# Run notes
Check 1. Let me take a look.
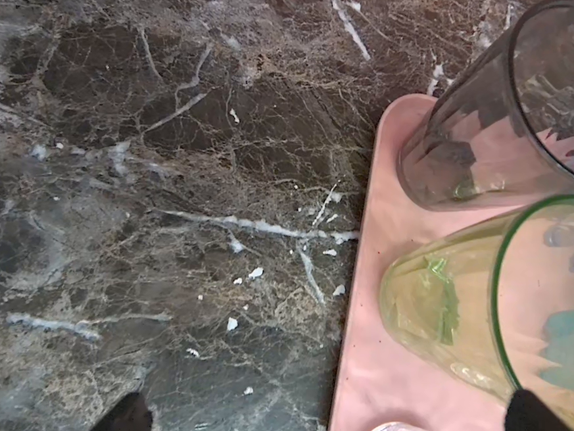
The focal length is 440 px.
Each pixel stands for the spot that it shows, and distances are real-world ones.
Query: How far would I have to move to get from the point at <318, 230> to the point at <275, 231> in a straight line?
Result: roughly 2.8cm
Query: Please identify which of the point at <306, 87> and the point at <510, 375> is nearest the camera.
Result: That would be the point at <510, 375>.
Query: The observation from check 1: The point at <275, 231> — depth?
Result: I'd say 28.9cm.
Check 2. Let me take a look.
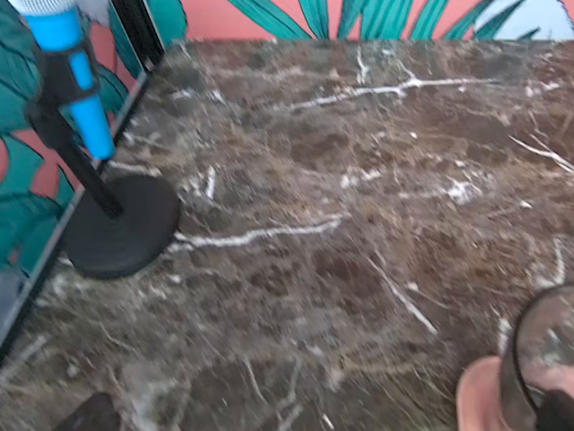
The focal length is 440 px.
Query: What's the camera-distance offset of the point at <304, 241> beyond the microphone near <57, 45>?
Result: Looks like 10.6cm.
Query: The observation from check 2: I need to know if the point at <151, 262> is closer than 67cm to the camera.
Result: yes
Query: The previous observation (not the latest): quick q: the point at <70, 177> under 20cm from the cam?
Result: no
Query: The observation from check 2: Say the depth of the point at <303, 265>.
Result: Looks like 42.8cm.
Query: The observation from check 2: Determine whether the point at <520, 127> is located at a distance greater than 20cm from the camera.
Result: yes
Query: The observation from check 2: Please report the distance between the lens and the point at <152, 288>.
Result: About 44.1cm from the camera.
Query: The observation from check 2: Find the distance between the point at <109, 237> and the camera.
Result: Its depth is about 45.7cm.
